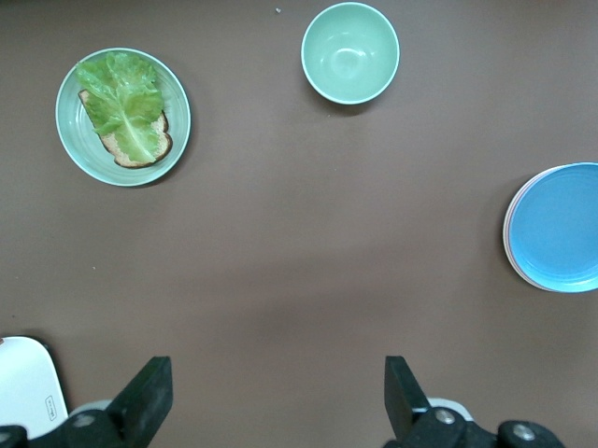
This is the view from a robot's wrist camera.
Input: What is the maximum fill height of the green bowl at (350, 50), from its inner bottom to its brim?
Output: 3.1cm
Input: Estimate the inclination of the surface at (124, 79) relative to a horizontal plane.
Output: 15°
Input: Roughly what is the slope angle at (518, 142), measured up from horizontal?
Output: 0°
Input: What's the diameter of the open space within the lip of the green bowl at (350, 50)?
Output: 13.0cm
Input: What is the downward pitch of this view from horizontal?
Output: 84°
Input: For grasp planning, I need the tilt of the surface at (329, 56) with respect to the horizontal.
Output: 11°
